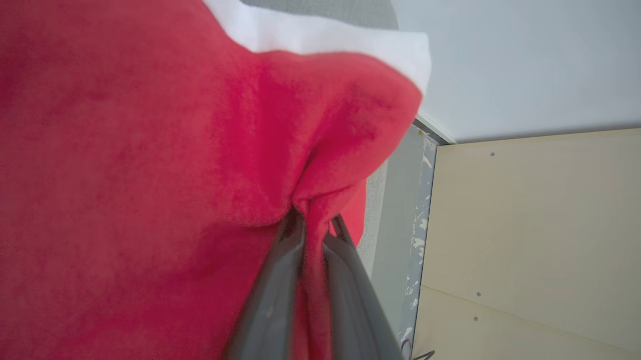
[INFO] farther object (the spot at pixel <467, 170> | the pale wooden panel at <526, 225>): the spot at pixel <467, 170>
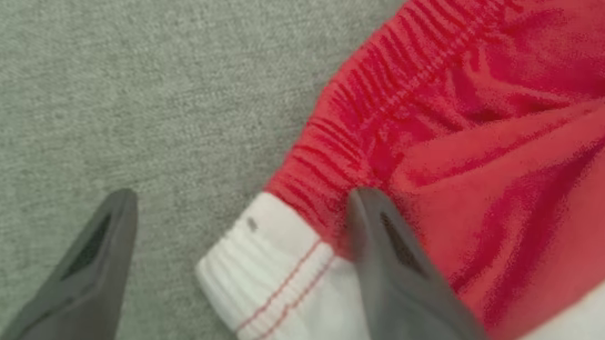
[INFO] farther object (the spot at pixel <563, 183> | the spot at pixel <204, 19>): the spot at pixel <204, 19>
